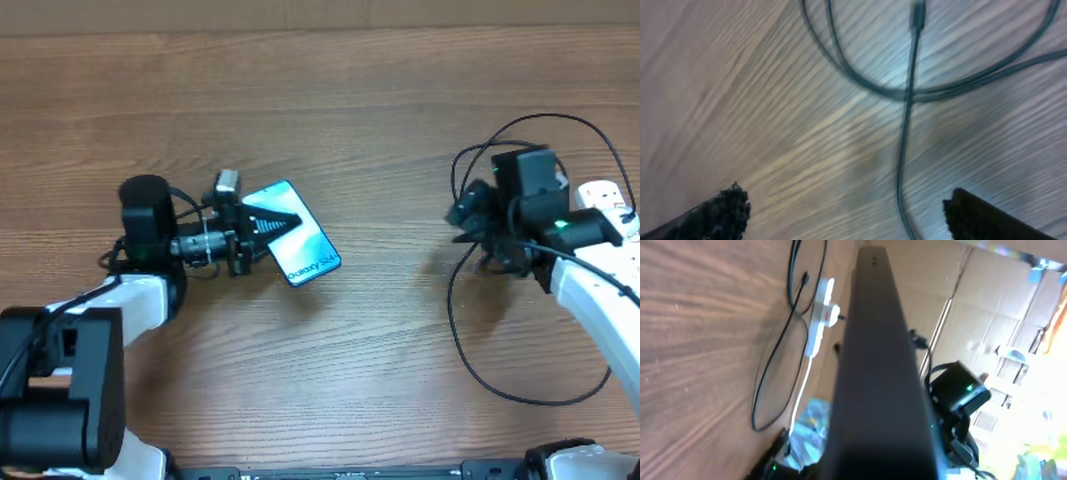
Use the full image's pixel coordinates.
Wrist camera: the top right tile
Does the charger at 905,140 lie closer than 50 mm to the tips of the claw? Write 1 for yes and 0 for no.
0

